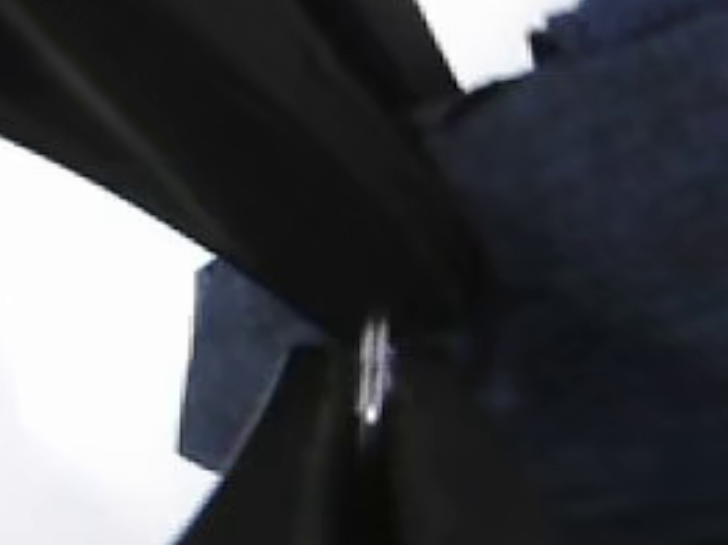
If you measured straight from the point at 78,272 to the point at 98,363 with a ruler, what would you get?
0.031 meters
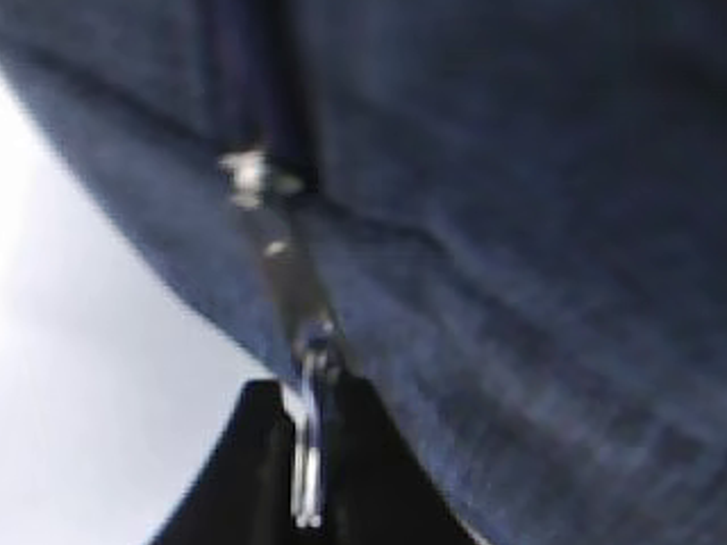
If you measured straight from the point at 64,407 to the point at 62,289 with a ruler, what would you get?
0.024 meters
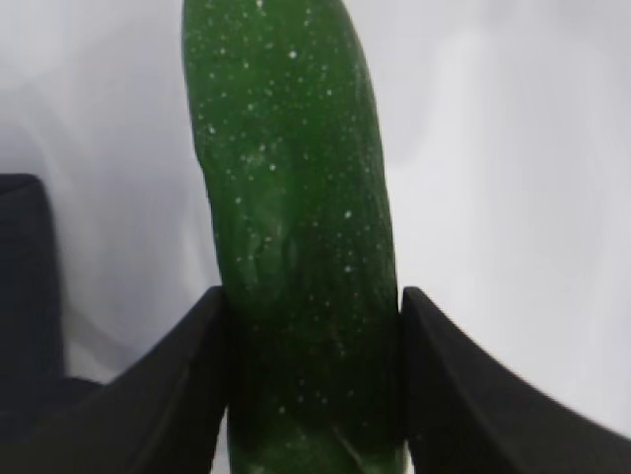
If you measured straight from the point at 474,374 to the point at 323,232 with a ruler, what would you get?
0.038 meters
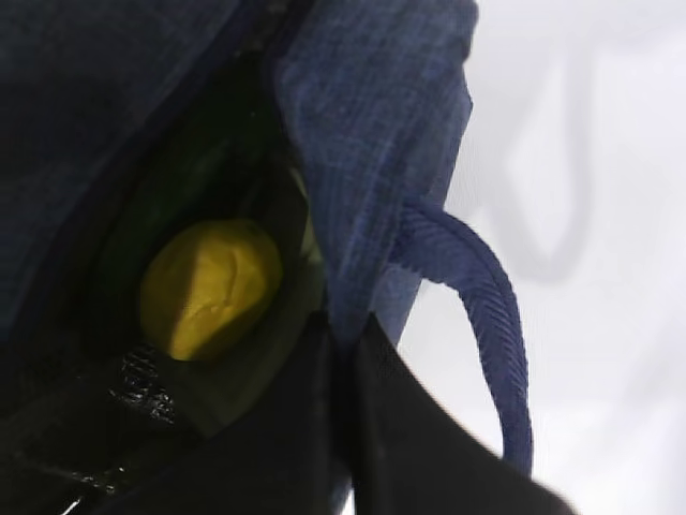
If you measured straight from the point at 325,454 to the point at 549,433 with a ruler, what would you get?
0.257 meters
